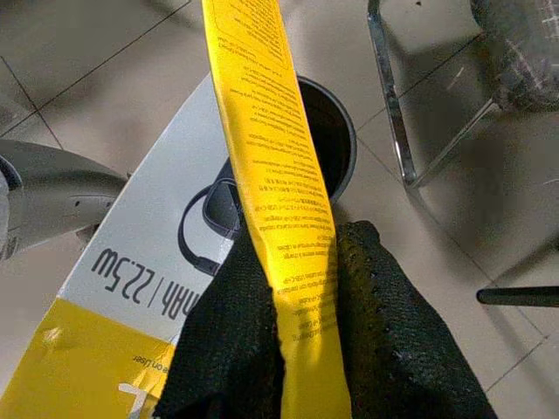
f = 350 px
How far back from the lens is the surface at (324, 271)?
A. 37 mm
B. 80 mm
B

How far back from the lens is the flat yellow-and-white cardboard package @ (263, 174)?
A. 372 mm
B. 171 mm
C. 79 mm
C

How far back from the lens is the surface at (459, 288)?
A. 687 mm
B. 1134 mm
A

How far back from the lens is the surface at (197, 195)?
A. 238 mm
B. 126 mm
B

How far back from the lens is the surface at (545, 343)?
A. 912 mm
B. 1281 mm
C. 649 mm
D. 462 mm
C

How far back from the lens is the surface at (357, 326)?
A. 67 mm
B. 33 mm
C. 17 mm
A

